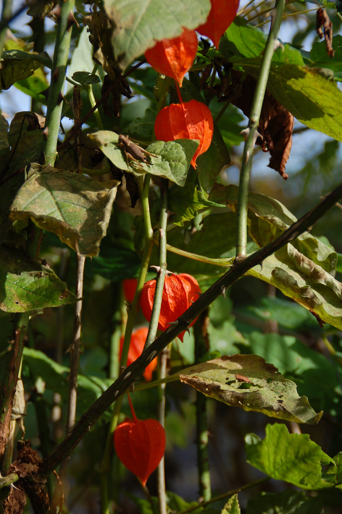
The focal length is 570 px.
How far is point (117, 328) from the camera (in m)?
0.628
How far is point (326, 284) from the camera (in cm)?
40.7
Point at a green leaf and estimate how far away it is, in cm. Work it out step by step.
Pixel: (251, 387)
Endpoints: (183, 370), (322, 412)
Size in pixels = sqrt((322 - 183)**2 + (412 - 370)**2) = 145 px
Physical size ~ 9.8 cm
Distance = focal length * physical size / size in pixels = 570 * 9.8 / 145 = 38.5 cm
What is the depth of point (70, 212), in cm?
34.8
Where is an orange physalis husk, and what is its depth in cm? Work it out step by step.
Pixel: (140, 445)
Endpoints: (128, 396), (144, 486)
Size in pixels = sqrt((144 - 128)**2 + (486 - 396)**2) = 91 px
Physical size ~ 7.0 cm
Distance = focal length * physical size / size in pixels = 570 * 7.0 / 91 = 43.8 cm
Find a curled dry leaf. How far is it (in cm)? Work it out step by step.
Pixel: (268, 121)
Endpoints: (234, 70), (287, 177)
Size in pixels = sqrt((287 - 234)**2 + (177 - 70)**2) = 119 px
Physical size ~ 9.4 cm
Distance = focal length * physical size / size in pixels = 570 * 9.4 / 119 = 45.0 cm
